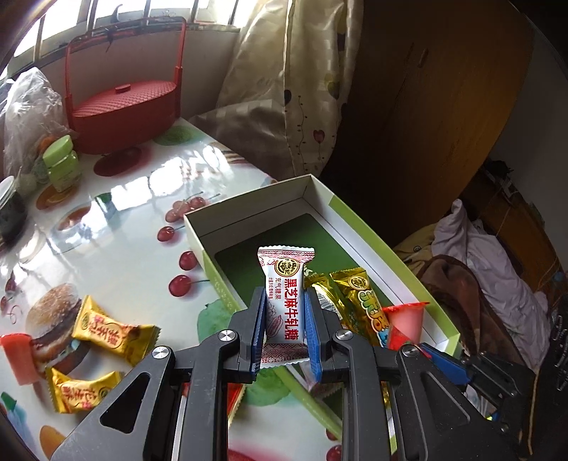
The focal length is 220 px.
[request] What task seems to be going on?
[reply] The gripper seems to be sorting wrapped snacks into or out of a box.
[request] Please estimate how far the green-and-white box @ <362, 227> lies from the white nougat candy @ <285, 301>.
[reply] 13.5 centimetres
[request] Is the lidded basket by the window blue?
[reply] No, it's red.
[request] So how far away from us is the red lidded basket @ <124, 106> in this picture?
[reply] Maybe 21.4 centimetres.
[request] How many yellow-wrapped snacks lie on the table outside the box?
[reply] Two.
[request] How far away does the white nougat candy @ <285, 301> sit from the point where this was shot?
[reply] 11.2 centimetres or so.
